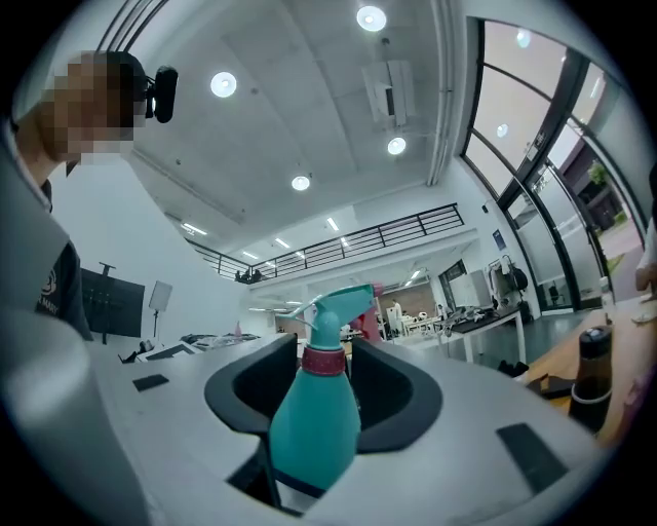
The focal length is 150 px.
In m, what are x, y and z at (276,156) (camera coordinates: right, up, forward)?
(-1.300, 2.763, 3.578)

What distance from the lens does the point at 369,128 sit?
10.494ft

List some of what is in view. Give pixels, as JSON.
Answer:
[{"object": "red collar", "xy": [324, 359]}]

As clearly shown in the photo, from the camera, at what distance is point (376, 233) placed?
178.04 inches

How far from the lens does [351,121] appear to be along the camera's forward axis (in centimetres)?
302.0

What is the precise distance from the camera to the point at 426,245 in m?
3.59

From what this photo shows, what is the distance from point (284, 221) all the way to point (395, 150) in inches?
156.66

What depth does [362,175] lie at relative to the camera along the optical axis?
179.85 inches

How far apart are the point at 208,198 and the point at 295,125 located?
3.55 meters

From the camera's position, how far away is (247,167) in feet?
12.06

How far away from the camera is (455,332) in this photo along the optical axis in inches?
51.62

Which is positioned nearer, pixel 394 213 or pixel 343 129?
pixel 343 129

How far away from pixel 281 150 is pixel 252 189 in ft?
5.18

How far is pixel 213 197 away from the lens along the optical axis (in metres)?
4.21

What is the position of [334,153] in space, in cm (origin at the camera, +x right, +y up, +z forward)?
(23.4, 293.0, 375.7)

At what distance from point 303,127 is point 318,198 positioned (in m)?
2.18
